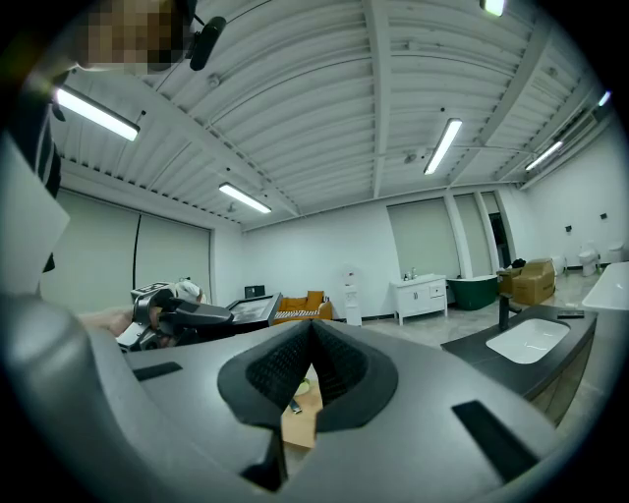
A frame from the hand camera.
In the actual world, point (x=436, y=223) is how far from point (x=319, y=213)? 2.91 m
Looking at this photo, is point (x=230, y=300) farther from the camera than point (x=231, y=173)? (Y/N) Y
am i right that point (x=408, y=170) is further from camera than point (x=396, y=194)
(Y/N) N
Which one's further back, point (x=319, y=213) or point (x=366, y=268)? point (x=319, y=213)
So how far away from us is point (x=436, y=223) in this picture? 2.95 m
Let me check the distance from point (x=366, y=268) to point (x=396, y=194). 1.85 m
